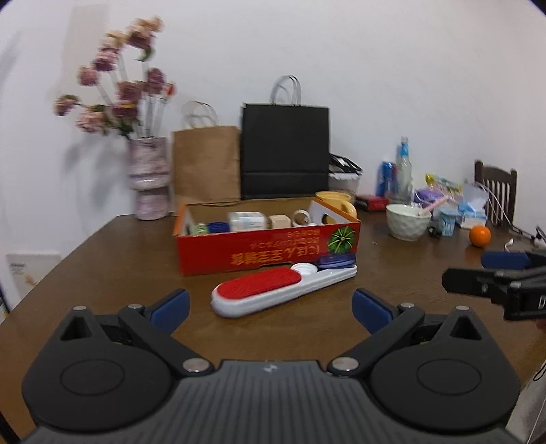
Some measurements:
| the point at (428,183) observed depth (inches) | 33.8 |
| distance from camera to the point at (345,235) (inches) | 17.9 |
| viewer distance to the point at (290,358) (inches) | 9.4 |
| camera depth of the point at (127,52) (inches) | 23.9 |
